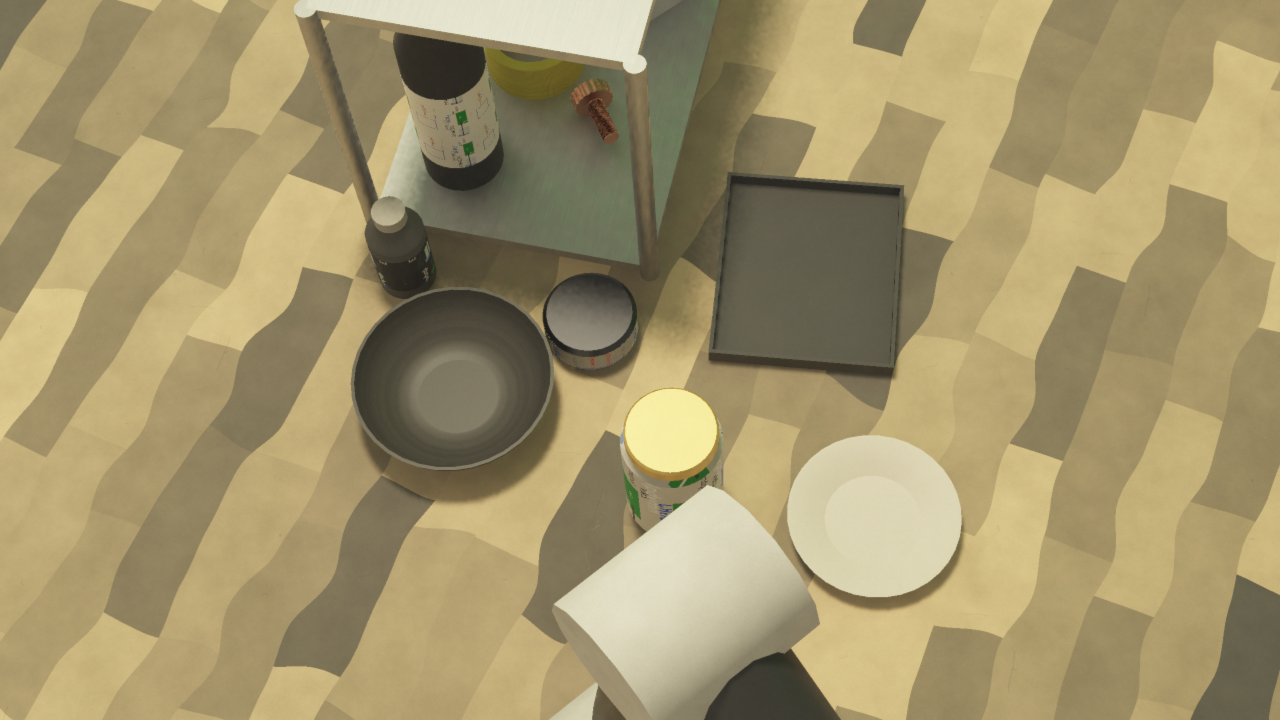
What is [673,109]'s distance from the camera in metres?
1.75

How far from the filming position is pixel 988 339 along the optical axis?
5.383ft

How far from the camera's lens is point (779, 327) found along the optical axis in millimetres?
1651

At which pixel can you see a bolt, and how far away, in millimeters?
(595, 106), 1725 millimeters

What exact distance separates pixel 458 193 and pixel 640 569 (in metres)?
0.83

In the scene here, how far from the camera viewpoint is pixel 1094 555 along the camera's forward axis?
5.074 ft

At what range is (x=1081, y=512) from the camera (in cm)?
156.4

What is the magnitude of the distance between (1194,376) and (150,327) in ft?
3.10

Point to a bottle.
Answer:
(399, 248)

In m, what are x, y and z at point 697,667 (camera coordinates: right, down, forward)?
(0.030, 0.158, 0.937)

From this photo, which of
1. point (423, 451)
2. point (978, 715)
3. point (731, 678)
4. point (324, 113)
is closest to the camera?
point (731, 678)

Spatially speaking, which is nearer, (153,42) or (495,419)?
(495,419)

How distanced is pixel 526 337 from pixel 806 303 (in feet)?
0.84

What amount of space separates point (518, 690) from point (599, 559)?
0.13 m

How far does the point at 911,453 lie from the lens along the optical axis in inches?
62.10

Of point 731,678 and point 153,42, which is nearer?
point 731,678

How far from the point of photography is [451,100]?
158.7cm

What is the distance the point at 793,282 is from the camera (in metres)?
1.67

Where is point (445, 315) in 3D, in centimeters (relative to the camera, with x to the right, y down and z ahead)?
(-17.6, -4.0, 164.9)
